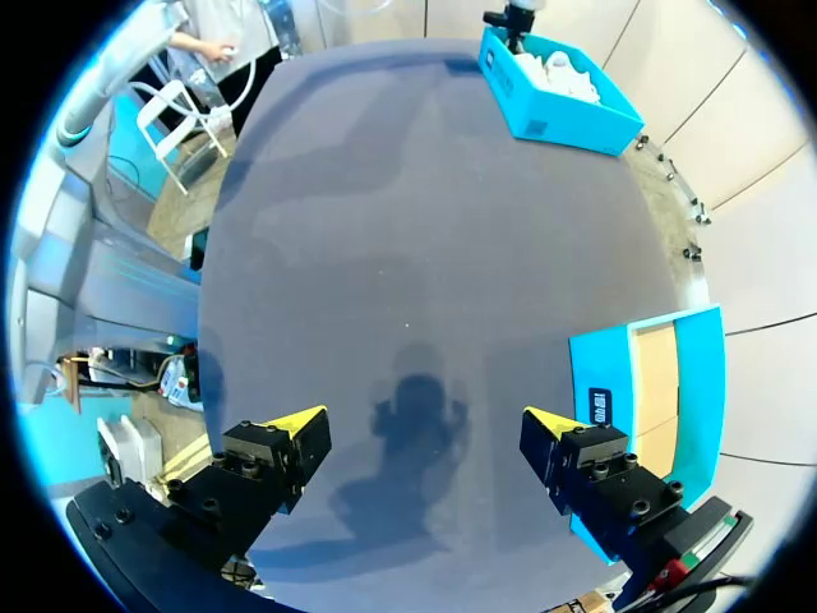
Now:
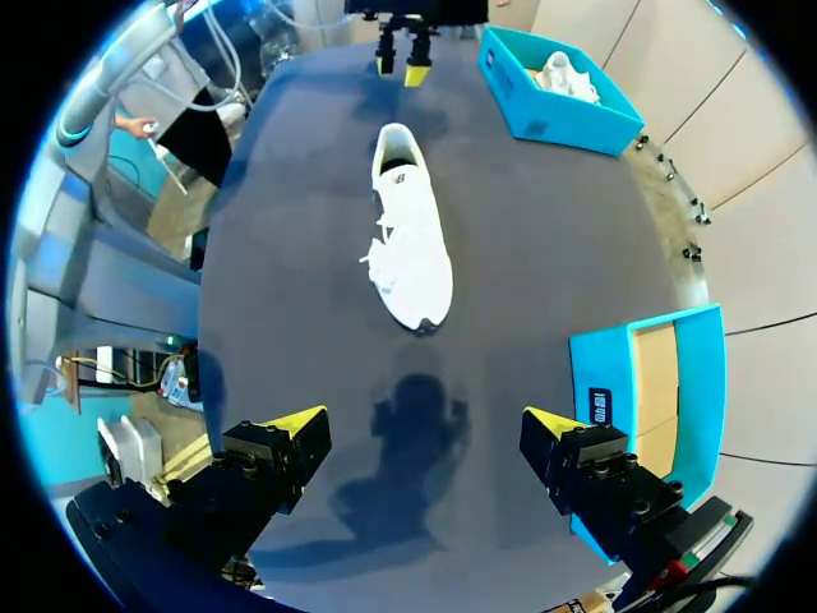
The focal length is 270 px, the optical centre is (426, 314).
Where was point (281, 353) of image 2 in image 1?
[281, 353]
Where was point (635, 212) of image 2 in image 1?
[634, 212]
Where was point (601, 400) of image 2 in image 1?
[601, 400]
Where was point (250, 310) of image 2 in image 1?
[251, 311]
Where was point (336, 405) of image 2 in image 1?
[336, 405]
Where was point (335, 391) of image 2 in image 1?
[334, 392]
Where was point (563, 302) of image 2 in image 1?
[563, 302]
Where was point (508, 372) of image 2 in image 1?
[508, 372]
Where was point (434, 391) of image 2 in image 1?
[435, 391]
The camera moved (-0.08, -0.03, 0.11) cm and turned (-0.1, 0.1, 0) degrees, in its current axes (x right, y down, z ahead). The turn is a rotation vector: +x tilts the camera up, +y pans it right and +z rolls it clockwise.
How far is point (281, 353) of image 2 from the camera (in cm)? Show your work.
In image 1: (281, 353)
Lens distortion: too large to triangulate
Estimated depth ≈ 36.8 cm
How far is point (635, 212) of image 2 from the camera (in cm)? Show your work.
In image 1: (634, 212)
Lens distortion: too large to triangulate
Estimated depth ≈ 43.3 cm
